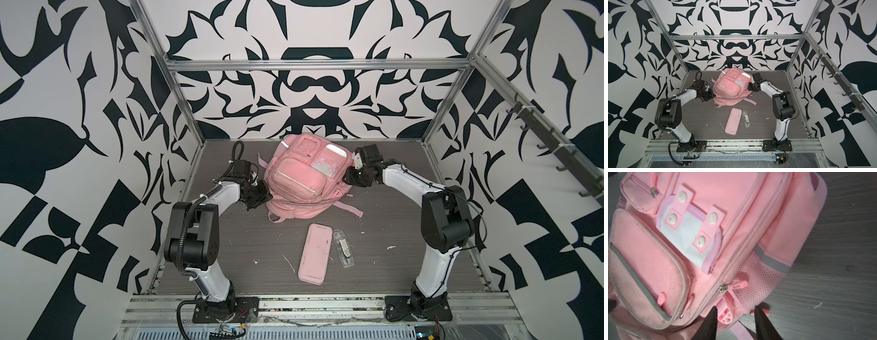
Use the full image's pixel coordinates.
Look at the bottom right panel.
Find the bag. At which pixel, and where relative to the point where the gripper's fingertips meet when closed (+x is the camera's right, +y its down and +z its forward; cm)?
[718,191], offset (-2.1, -12.3, 1.7)

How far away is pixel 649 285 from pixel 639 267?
4.0 cm

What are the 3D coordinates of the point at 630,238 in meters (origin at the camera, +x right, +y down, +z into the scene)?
(-0.194, -0.030, 0.170)

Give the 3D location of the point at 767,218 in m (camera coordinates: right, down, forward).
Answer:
(0.033, -0.040, 0.103)

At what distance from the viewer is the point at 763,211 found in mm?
100

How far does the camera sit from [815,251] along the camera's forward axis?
0.134 meters

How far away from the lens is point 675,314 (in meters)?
0.145

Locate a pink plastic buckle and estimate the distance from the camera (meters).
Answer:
[725,315], 0.133 meters

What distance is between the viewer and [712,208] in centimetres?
11.3

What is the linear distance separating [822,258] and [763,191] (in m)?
0.118

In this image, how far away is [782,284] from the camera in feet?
0.490

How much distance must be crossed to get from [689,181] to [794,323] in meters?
0.243

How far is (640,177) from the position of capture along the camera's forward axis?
0.152m

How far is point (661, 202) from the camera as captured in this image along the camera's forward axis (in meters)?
0.144

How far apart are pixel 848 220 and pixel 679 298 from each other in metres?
0.249

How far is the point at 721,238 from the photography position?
4.34 inches

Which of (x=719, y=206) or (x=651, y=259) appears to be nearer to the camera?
(x=719, y=206)

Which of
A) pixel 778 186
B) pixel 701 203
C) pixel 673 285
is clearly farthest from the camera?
pixel 673 285

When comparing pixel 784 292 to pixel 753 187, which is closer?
pixel 753 187
